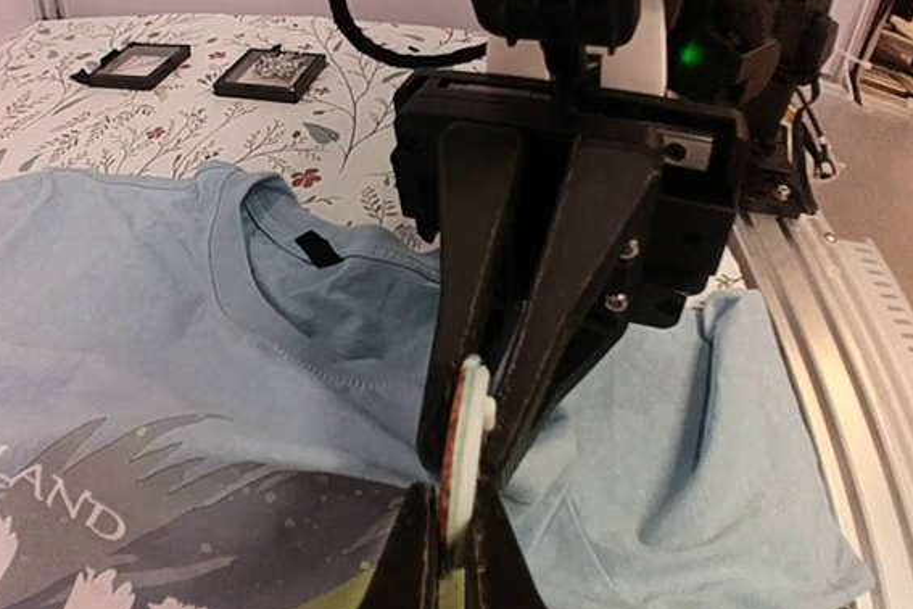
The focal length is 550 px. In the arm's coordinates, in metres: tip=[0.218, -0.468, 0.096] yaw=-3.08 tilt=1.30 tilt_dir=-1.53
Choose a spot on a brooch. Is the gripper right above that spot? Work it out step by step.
Brooch: at (464, 466)
Going straight down, the gripper lands at: (449, 503)
Offset right in the picture ≈ 0.001 m
Offset up in the picture ≈ 0.000 m
Picture right, in the arm's axes = (cos(yaw), sin(yaw)) = (cos(-3.08), sin(-3.08)) = (-0.998, -0.062)
Picture up, in the arm's axes = (-sin(yaw), cos(yaw)) = (0.062, -0.998)
Move = offset right × picture right + offset up × picture up = 0.001 × (-0.998, -0.062) + 0.000 × (0.062, -0.998) = (-0.001, 0.000) m
Target = tip + move = (0.218, -0.468) + (-0.001, 0.000) = (0.217, -0.468) m
Length of the move = √((-0.001)² + 0.000²) = 0.001 m
Lined up (within 0.02 m)? 0.001 < 0.02, so yes
